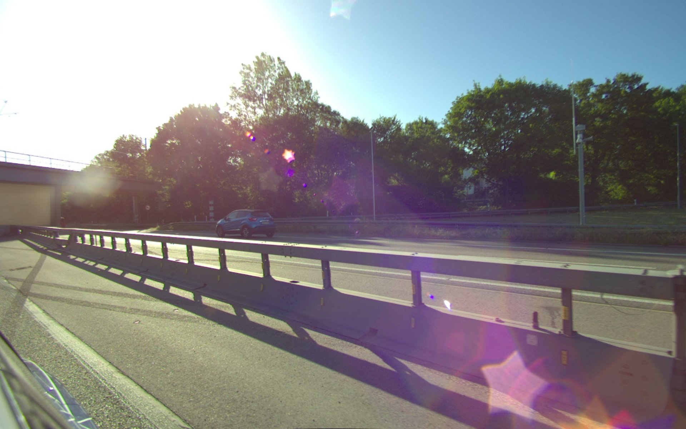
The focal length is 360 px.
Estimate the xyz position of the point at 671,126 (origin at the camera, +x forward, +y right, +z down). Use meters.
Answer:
(42.76, 40.03, -10.15)

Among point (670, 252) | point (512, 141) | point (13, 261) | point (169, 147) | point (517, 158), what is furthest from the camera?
point (169, 147)

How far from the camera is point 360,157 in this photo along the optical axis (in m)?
46.9

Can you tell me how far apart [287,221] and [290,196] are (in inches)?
1178

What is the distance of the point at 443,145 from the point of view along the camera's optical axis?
46.0 meters

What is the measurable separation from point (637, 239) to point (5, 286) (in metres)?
18.2

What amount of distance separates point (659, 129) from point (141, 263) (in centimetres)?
5653

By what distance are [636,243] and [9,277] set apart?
19265 mm

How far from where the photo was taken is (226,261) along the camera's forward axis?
31.5ft

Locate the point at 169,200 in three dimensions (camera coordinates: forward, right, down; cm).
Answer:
(5119, -2414, -177)

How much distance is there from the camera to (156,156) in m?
48.4

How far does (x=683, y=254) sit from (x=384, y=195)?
36.7m

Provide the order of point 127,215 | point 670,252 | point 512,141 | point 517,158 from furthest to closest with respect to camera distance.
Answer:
point 127,215 > point 517,158 > point 512,141 > point 670,252

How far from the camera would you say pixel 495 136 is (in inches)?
1541

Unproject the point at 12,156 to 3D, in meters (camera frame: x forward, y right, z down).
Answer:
(33.69, -30.74, -5.25)

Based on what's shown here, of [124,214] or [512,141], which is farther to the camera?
[124,214]

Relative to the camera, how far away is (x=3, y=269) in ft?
37.2

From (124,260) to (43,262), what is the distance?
193 inches

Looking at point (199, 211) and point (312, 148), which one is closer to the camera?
point (312, 148)

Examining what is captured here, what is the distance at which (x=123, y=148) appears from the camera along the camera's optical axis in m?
75.4

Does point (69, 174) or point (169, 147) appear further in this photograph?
point (169, 147)

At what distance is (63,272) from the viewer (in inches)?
382

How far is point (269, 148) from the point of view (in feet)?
162
